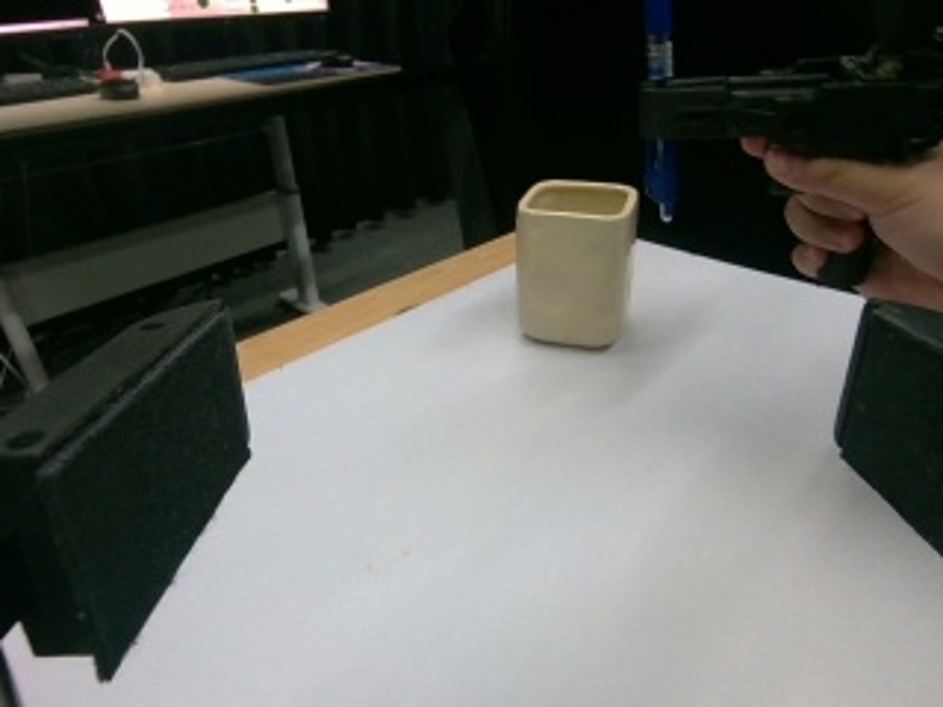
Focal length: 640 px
Input: Figure out the length of the cup at x=576, y=248.
A) 5.0 in
B) 22.0 in
C) 10.5 in
D) 2.4 in
Output: A
Input: What's the grasp width for the cup at x=576, y=248?
A) 1.7 in
B) 3.2 in
Output: B
Input: Distance of the cup at x=576, y=248 from the lens?
A) 17.6 in
B) 9.4 in
Output: A
